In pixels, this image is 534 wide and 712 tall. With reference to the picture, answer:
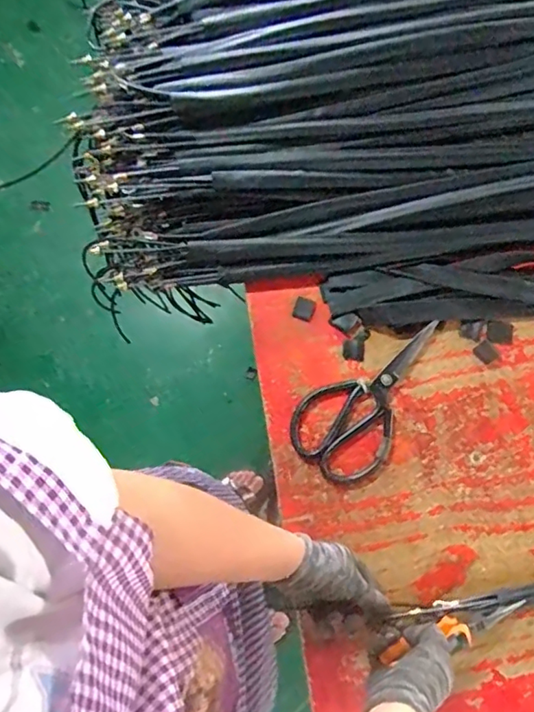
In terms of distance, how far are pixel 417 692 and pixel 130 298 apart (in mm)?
1081

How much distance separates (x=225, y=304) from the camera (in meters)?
1.407

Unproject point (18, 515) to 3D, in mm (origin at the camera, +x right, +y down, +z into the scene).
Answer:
(-112, 73, 270)

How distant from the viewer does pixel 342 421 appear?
628 mm

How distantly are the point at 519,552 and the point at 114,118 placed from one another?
71.4 cm

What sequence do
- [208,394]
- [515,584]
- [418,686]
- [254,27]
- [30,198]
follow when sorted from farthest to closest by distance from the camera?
1. [30,198]
2. [208,394]
3. [254,27]
4. [515,584]
5. [418,686]

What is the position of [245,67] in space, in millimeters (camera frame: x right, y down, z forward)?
(-23, -368, 693)

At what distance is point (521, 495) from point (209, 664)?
36.6cm

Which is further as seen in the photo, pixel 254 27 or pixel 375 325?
pixel 254 27

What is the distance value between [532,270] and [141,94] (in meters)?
0.534

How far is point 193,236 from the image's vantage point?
689mm

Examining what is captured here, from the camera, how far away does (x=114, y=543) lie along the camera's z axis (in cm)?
30.8

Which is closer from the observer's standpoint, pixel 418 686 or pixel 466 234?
pixel 418 686

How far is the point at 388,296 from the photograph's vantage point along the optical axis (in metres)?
0.643

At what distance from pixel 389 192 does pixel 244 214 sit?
0.179m

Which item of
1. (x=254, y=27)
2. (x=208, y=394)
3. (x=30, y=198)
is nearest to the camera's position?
(x=254, y=27)

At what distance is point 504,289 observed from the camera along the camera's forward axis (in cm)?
63.0

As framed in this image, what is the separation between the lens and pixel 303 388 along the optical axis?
0.644 meters

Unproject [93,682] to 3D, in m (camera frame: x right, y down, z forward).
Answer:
(-0.080, 0.155, 0.276)

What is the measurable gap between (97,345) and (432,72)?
3.501 ft

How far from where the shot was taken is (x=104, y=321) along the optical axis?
1534mm

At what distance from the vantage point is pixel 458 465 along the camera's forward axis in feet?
1.973
